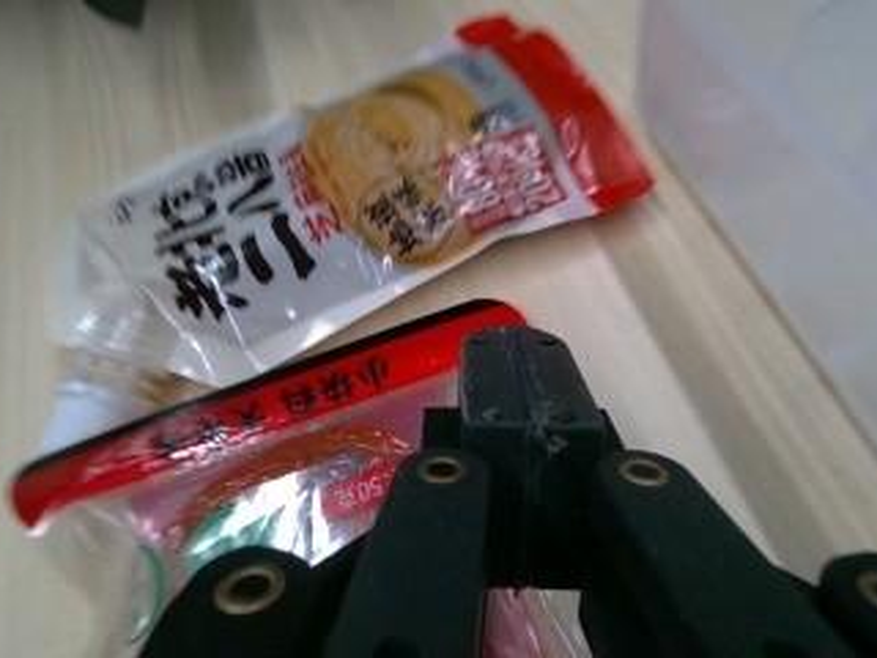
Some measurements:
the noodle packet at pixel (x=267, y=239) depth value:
0.149 m
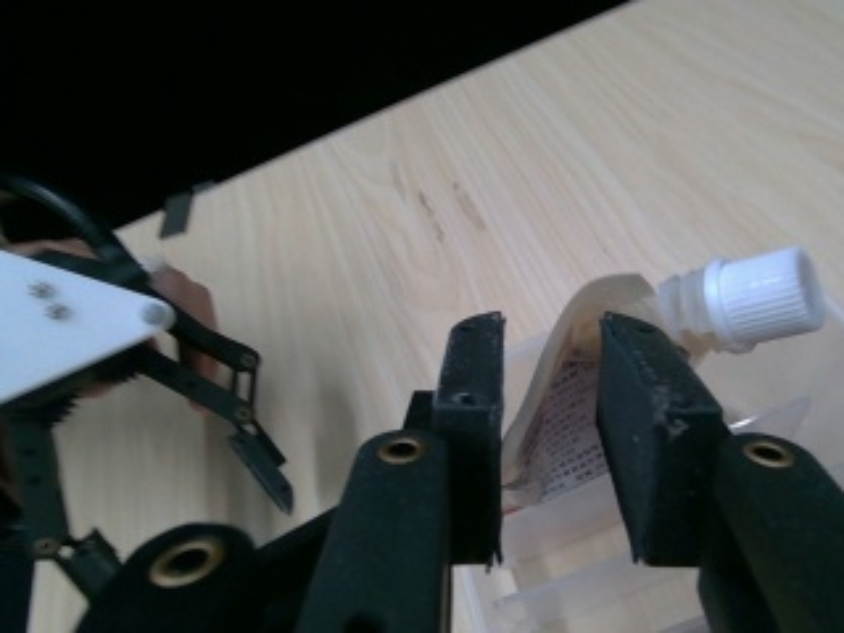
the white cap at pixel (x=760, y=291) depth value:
0.107 m
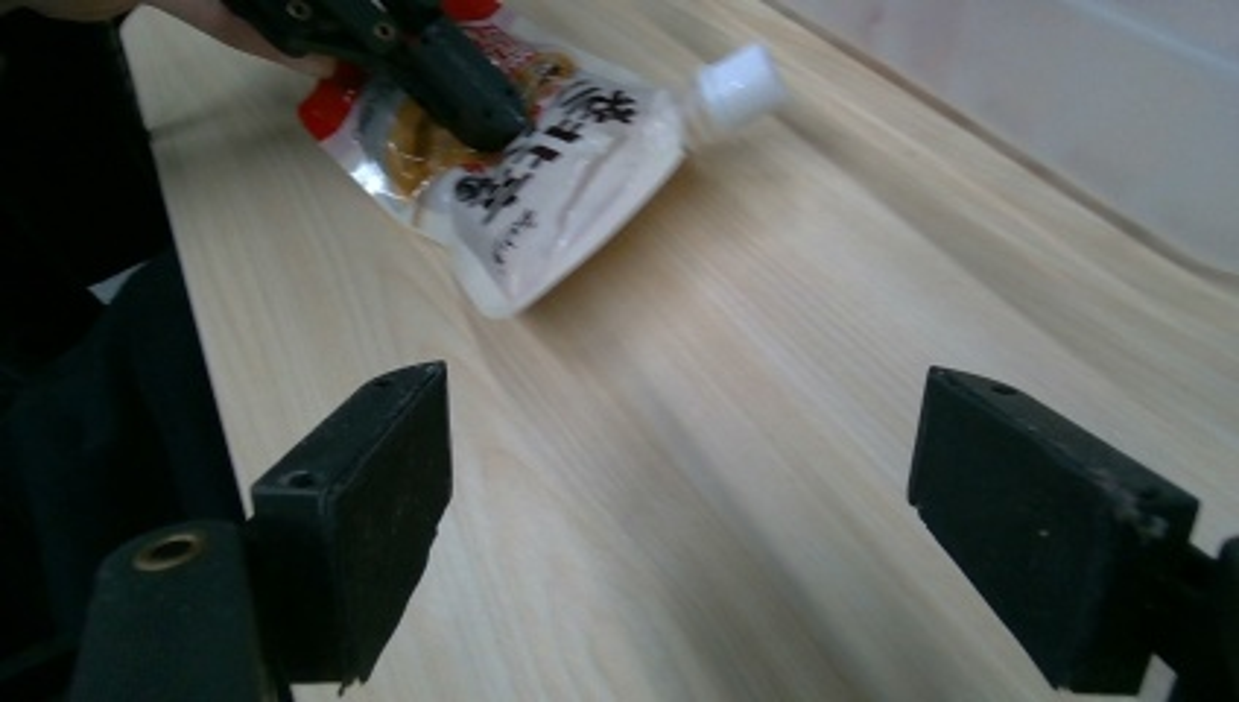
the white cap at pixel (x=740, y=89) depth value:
0.165 m
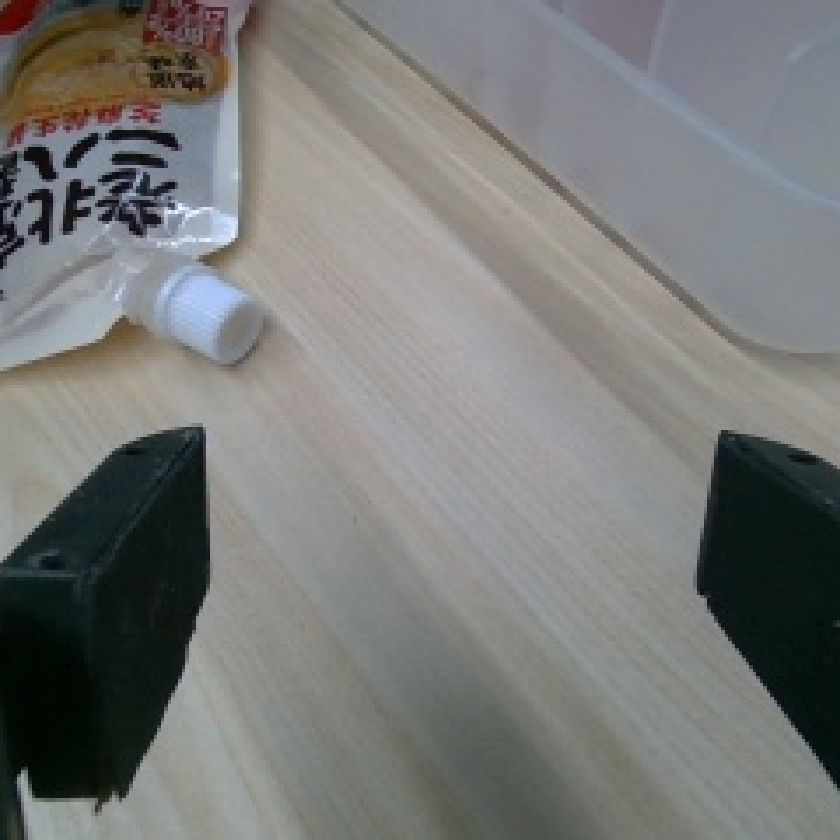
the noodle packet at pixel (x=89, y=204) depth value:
0.200 m
